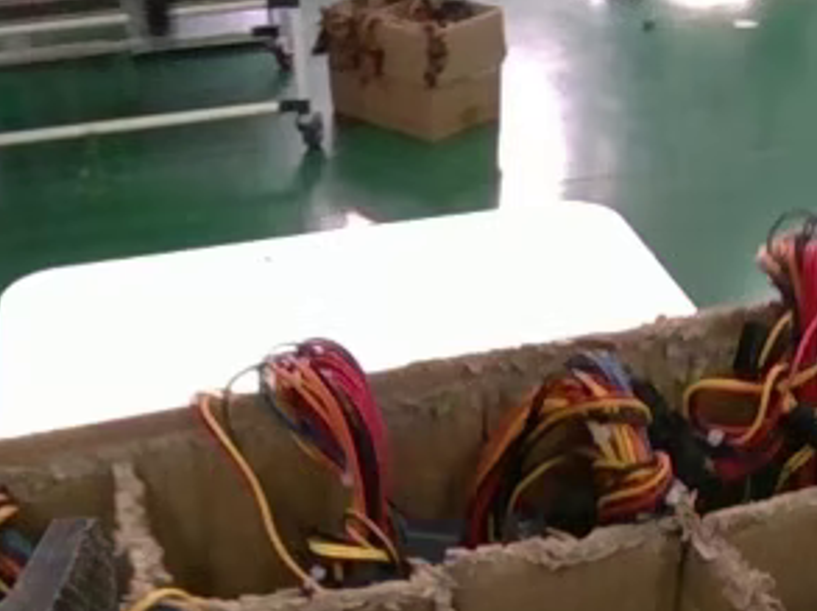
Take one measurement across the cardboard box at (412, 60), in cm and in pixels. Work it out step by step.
True size: about 51.1 cm
Edge pixels: (322, 36), (500, 84)
Apparent size = sqrt((500 - 322)^2 + (84 - 36)^2) = 184 px
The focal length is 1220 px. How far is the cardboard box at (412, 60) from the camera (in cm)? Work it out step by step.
Distance from the camera = focal length * true size / apparent size = 1220 * 51.1 / 184 = 338.8 cm
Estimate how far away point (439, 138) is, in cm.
319.3
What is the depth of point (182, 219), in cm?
286.7
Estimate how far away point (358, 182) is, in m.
3.003
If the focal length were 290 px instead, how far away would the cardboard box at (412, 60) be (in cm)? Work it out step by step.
Distance from the camera = focal length * true size / apparent size = 290 * 51.1 / 184 = 80.5 cm
